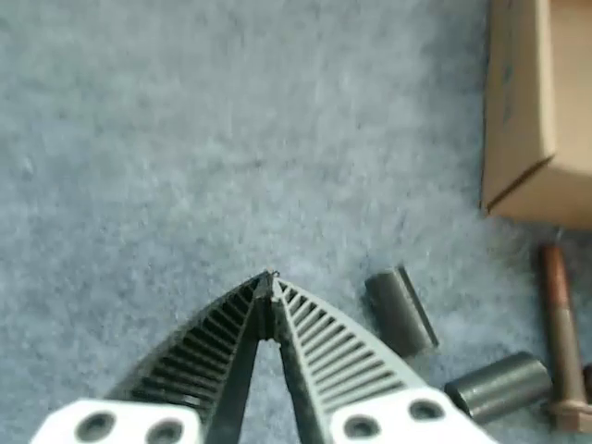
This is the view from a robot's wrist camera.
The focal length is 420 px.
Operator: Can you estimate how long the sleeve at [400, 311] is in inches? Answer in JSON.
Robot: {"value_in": 1.3}
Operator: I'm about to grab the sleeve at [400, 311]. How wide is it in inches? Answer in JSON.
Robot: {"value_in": 0.7}
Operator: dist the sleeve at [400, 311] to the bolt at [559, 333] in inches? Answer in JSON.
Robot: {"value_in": 2.5}
